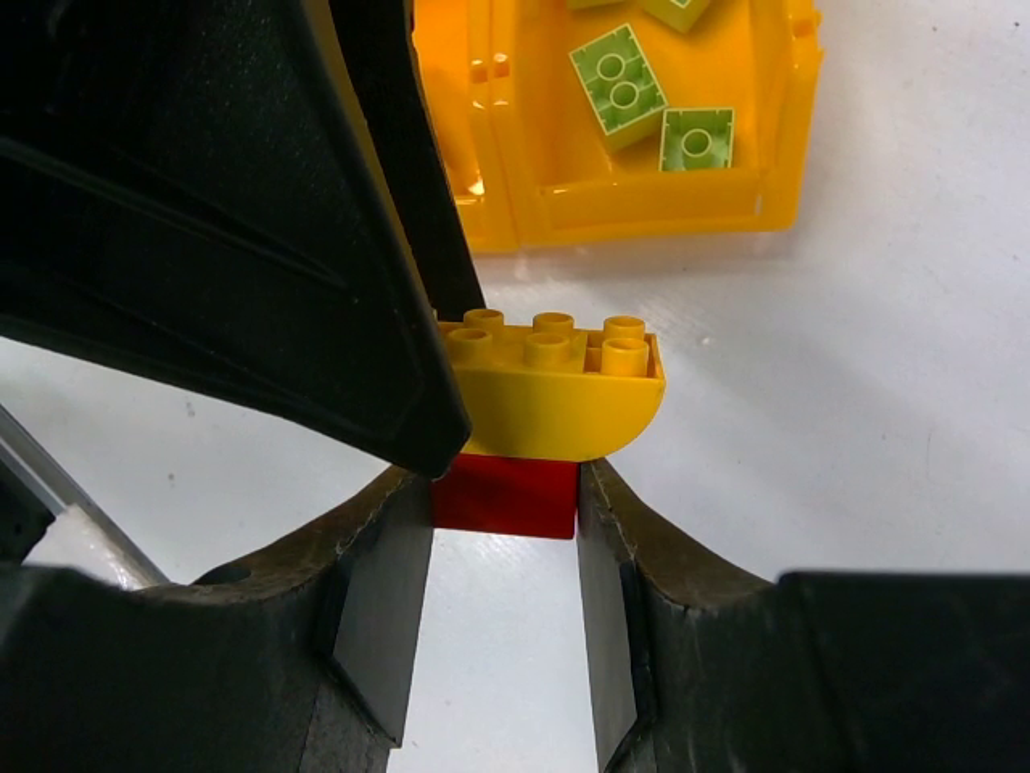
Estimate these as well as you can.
To get to the yellow lego at pixel x=556, y=390, which way along the depth axis does the green brick at pixel x=617, y=76 move, closer to the camera or farther from it?
(A) closer
(B) farther
Answer:
(A) closer
Given a 3 inches finger opening, is the green brick at pixel x=617, y=76 narrow enough?
(A) No
(B) Yes
Answer:
(B) Yes
On screen, is the yellow lego at pixel x=556, y=390 positioned down or up compared with the green brick at pixel x=617, y=76?
(A) up
(B) down
Answer:
(B) down
